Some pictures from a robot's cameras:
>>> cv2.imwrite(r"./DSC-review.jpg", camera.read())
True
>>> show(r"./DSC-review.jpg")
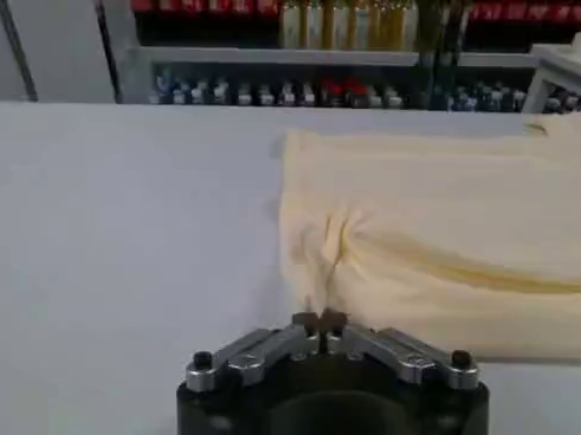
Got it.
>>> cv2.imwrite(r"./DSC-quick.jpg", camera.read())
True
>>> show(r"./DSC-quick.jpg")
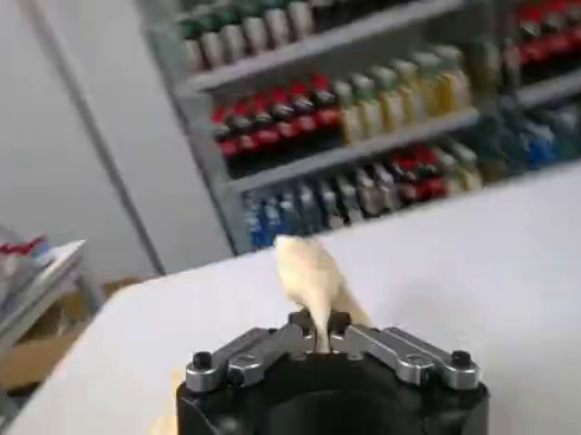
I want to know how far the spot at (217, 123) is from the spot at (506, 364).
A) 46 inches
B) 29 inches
A
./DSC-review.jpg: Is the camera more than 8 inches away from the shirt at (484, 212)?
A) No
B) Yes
B
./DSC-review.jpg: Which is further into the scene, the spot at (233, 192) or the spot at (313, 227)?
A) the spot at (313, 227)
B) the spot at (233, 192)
B
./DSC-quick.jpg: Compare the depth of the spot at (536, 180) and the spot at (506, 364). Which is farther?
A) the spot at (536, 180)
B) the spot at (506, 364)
A
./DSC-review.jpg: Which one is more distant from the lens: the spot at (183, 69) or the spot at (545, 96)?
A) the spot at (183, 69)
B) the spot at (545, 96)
A
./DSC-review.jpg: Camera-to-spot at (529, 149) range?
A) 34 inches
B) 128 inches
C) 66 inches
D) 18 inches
D
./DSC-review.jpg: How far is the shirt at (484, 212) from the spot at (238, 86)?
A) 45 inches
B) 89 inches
A
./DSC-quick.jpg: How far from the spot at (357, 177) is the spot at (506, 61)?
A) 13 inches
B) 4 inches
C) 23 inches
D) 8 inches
C
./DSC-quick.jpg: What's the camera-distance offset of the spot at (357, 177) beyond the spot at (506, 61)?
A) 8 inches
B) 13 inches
B
